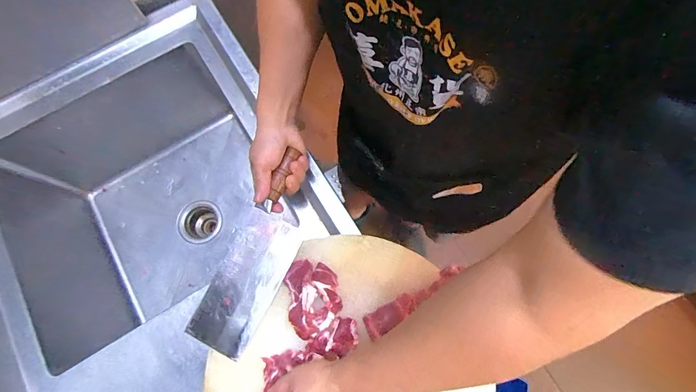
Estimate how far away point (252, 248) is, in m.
0.512
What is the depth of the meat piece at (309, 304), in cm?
50.3
